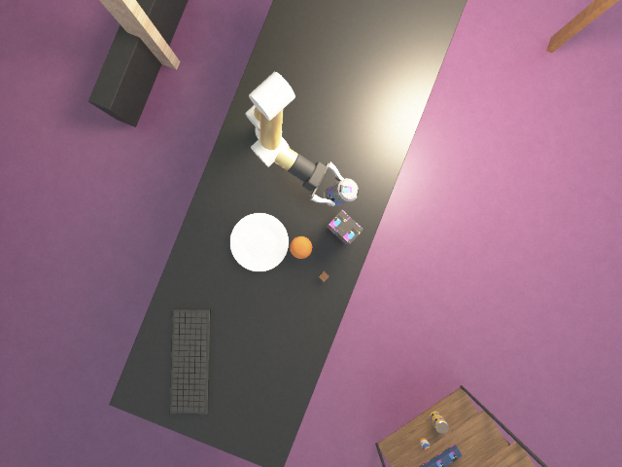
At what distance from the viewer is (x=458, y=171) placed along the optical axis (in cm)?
207.0

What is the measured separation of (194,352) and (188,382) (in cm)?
10.5

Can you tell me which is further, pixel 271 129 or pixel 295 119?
pixel 295 119

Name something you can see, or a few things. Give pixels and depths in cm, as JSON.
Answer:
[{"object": "box", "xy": [344, 228], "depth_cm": 114.3}, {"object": "jar", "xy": [342, 192], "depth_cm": 97.6}, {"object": "plate", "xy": [259, 242], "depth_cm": 128.6}, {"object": "keyboard", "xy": [190, 361], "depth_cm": 126.3}]

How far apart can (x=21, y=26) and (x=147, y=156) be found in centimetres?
103.6

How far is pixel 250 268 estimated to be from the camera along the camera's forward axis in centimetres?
127.2

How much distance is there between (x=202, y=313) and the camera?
4.156ft

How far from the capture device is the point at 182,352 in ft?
4.145

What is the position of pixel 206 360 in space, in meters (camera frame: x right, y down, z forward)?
(-0.362, 0.439, 1.266)

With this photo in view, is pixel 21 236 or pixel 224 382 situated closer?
pixel 224 382

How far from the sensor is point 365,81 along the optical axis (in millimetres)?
1304

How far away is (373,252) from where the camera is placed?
205.9cm

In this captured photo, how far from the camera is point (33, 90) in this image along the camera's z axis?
2079 millimetres

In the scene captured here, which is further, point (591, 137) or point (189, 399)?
point (591, 137)

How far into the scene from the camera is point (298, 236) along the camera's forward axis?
4.093 ft

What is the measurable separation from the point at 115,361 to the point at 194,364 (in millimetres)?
1073

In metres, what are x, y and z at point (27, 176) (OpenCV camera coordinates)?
(-1.601, -0.321, 2.067)

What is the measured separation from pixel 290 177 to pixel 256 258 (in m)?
0.309
